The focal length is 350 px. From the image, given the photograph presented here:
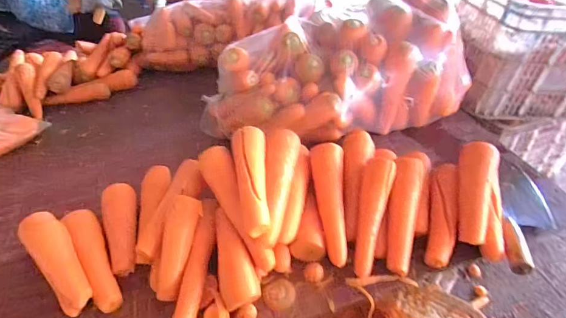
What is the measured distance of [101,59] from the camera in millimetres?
996

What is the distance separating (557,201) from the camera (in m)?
0.636

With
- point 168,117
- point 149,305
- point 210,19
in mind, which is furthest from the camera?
point 210,19

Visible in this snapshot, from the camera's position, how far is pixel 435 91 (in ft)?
2.314

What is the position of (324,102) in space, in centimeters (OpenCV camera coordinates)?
(7.8, -10.6, 65.4)

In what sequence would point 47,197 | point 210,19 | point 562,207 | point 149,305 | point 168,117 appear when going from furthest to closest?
point 210,19 > point 168,117 > point 47,197 > point 562,207 > point 149,305

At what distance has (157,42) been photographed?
3.304 ft

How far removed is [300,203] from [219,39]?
0.624 meters

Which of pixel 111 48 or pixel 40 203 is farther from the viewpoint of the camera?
pixel 111 48

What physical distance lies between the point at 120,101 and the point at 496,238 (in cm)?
92.0

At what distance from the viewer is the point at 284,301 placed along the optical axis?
52.1 cm

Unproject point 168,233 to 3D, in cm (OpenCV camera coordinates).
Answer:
(-17.1, 11.1, 52.7)

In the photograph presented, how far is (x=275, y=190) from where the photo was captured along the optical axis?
0.530 metres

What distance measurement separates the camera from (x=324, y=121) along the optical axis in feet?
2.181

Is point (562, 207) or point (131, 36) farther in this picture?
point (131, 36)

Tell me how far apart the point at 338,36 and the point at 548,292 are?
2.606 ft

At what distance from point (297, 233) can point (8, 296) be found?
447 millimetres

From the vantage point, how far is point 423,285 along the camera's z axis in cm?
58.0

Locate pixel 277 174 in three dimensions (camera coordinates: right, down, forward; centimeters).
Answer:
(-0.8, 2.4, 54.6)

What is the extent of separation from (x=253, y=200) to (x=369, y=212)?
19.5 cm

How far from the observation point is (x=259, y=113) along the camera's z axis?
2.226 ft

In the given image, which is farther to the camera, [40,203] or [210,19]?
[210,19]

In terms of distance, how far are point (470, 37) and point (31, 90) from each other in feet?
3.674
